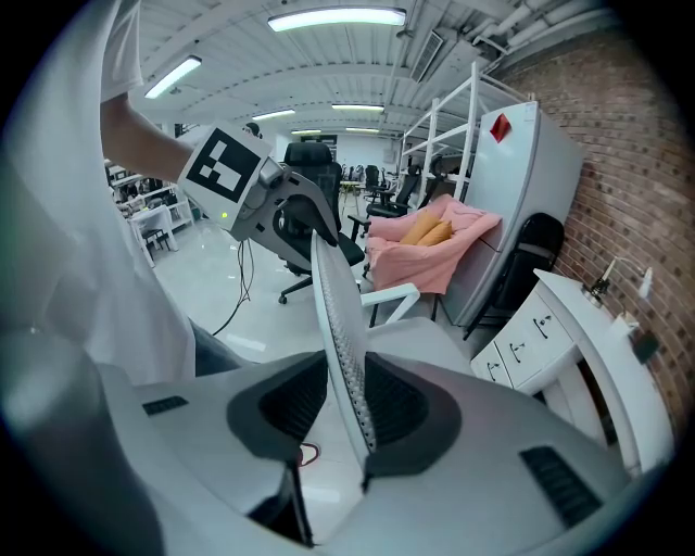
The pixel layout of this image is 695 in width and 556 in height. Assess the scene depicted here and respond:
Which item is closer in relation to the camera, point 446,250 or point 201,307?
point 446,250

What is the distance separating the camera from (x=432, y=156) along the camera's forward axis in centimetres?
169.9

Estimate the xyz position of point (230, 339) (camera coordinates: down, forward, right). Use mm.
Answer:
(470, 959, -832)

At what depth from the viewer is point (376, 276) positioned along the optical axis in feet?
3.358

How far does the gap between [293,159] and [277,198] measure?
3.749 ft

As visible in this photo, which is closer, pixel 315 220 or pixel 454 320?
pixel 315 220

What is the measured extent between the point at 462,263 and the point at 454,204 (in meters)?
0.446

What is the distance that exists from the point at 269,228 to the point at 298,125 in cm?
619.3

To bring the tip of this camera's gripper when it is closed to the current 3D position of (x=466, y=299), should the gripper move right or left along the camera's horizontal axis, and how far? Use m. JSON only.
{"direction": "right", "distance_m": 0.827}

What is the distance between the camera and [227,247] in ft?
6.566

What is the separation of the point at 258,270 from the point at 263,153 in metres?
1.718

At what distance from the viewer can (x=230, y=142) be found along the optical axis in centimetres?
10.9

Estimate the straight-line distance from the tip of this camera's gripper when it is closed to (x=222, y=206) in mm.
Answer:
159

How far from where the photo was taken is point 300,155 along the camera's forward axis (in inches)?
39.64

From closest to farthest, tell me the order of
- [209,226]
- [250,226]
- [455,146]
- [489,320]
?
[250,226] → [489,320] → [455,146] → [209,226]

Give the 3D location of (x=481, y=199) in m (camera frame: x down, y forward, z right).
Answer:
(-0.486, 0.857, 0.877)

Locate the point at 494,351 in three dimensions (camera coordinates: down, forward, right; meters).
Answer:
(0.443, 0.687, 0.817)

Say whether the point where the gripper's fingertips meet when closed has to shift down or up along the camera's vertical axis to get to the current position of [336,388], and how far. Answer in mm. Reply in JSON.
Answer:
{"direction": "down", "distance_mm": 20}

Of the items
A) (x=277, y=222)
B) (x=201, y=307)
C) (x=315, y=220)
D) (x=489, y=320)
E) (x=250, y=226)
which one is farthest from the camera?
(x=201, y=307)

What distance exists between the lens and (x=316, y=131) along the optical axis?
424.4 centimetres

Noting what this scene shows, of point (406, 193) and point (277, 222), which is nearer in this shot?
point (277, 222)

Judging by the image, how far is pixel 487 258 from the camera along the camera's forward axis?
0.816m

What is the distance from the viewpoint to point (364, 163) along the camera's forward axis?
180.69 inches

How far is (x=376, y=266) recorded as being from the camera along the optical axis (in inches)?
37.54

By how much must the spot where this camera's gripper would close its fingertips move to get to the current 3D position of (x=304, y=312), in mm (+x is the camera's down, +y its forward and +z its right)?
(253, 1115, -337)

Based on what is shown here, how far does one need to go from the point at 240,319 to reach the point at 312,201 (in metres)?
1.283

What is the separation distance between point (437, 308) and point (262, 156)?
1.507 metres
